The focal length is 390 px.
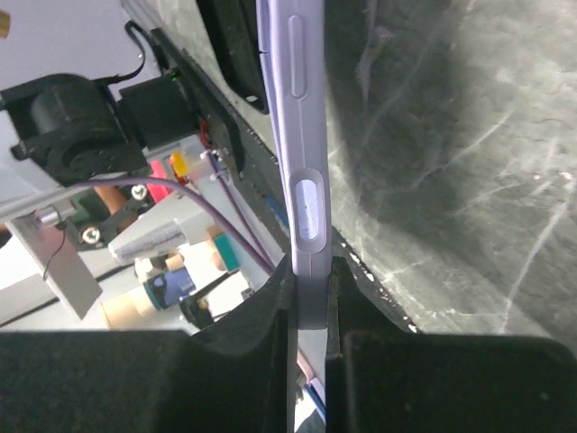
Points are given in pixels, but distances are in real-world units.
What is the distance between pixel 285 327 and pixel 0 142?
0.34 metres

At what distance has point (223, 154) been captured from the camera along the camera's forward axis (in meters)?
0.40

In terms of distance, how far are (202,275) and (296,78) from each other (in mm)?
2936

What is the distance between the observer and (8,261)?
3.05 meters

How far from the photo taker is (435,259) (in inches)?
5.98

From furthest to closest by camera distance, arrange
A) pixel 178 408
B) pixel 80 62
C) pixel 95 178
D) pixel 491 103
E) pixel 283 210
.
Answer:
pixel 80 62, pixel 95 178, pixel 283 210, pixel 491 103, pixel 178 408

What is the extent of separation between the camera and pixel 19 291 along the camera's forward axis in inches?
119.42

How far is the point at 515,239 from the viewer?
10.8 cm

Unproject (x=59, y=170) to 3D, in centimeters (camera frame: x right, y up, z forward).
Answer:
(-19.0, 3.8, 34.8)

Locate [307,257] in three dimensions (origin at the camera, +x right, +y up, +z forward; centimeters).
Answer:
(0.6, -1.2, 11.7)

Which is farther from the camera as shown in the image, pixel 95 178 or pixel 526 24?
pixel 95 178

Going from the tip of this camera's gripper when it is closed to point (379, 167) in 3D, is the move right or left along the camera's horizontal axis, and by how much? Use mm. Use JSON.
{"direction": "right", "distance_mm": 26}

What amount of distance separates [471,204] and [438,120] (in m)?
0.03

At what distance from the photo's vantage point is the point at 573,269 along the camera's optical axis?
9.4 cm

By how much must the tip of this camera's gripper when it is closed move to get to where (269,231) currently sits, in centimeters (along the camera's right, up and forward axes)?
(-2.9, 0.3, 24.0)

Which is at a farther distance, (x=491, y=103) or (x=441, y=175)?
(x=441, y=175)

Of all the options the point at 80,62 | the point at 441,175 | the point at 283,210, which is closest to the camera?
the point at 441,175

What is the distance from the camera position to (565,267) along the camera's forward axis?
9.6 centimetres

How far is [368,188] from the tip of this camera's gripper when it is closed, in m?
0.05

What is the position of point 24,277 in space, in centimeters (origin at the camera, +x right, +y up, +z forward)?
(-186.8, -43.4, 299.9)

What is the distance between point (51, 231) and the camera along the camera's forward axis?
3.059ft

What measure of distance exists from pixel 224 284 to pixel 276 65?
111.77 inches

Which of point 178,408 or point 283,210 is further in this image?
point 283,210

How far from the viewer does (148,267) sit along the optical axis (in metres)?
3.05

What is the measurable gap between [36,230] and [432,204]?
0.95 meters

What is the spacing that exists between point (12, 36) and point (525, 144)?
0.66 meters

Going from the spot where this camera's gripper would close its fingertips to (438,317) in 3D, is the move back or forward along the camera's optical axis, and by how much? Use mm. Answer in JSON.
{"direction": "forward", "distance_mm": 23}
